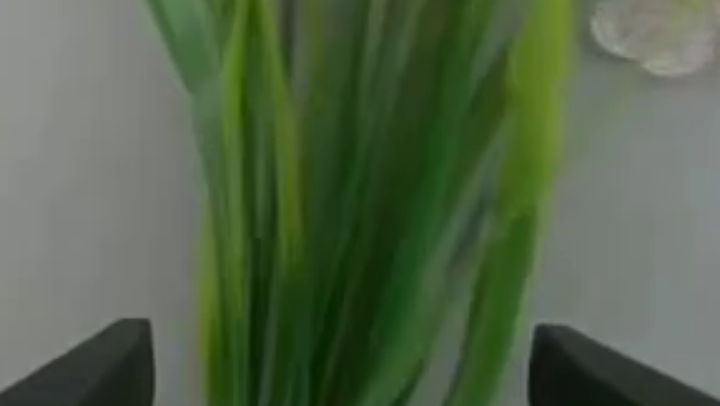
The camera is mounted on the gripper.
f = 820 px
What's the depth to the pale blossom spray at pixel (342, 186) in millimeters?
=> Around 110mm.
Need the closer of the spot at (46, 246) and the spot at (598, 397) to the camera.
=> The spot at (598, 397).
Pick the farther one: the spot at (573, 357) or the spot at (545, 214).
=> The spot at (545, 214).
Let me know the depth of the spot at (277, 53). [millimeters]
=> Around 108mm.
